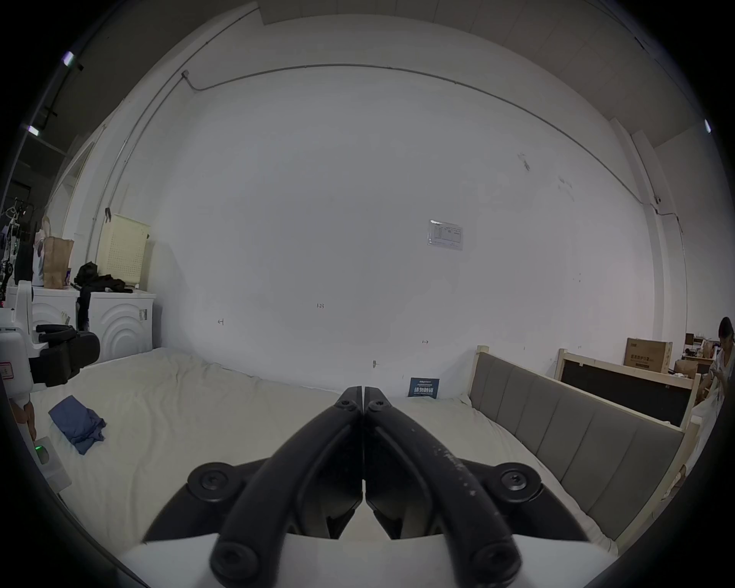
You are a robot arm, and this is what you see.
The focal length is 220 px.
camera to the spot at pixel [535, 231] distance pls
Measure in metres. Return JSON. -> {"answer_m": 1.24}
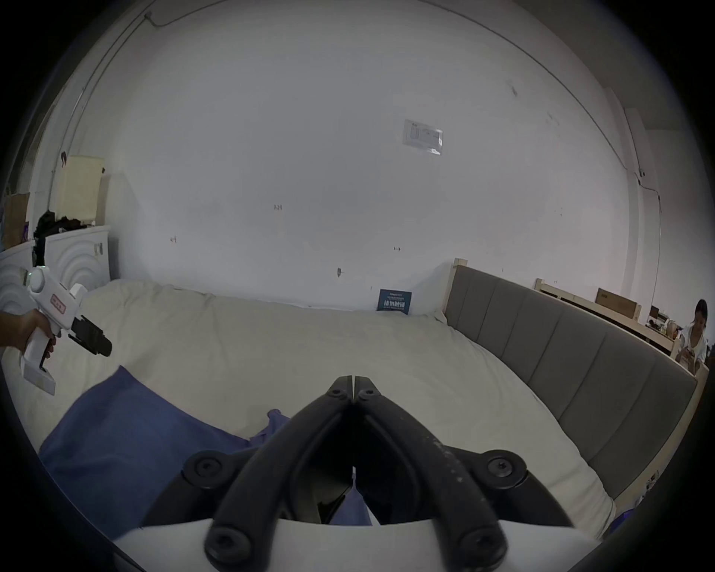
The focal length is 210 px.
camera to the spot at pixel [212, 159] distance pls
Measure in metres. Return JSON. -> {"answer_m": 0.81}
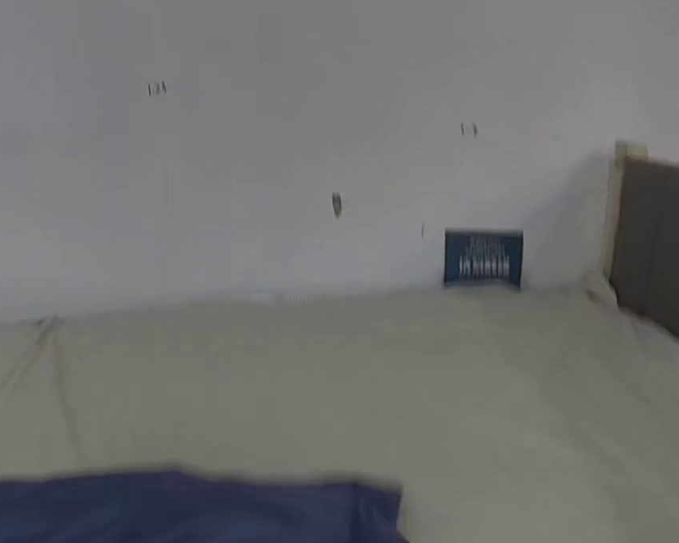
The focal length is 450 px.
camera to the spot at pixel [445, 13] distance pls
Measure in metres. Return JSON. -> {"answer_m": 0.84}
